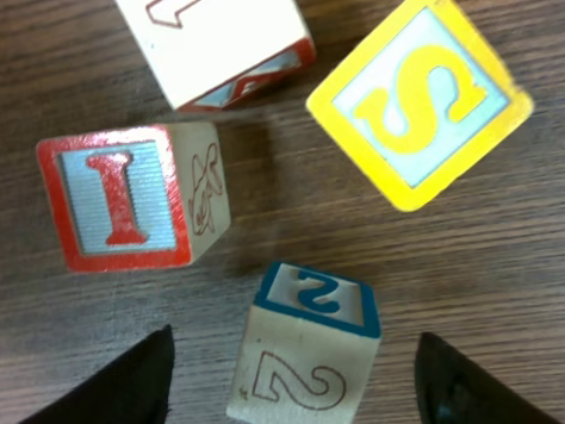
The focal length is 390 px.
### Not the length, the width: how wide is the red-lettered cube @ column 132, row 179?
3.9 centimetres

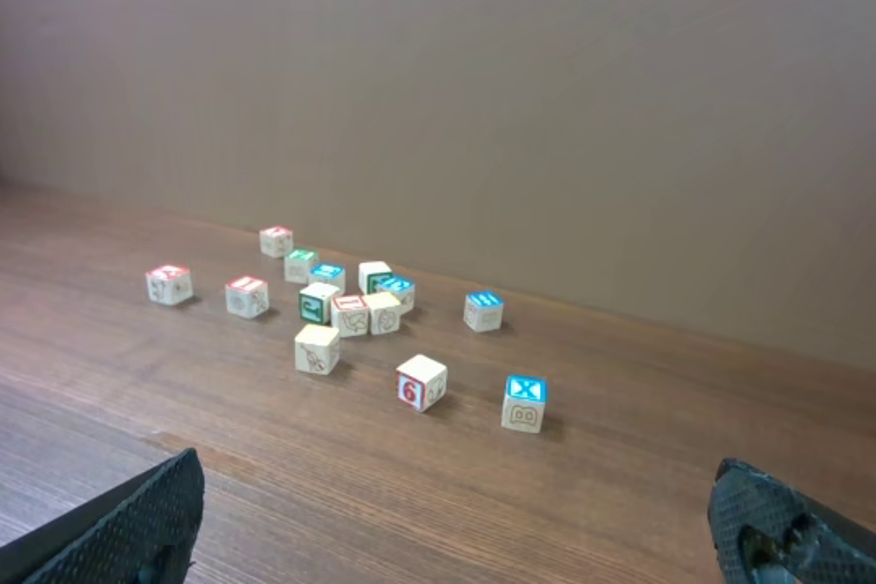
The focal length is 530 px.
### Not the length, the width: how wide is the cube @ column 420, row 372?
3.7 centimetres

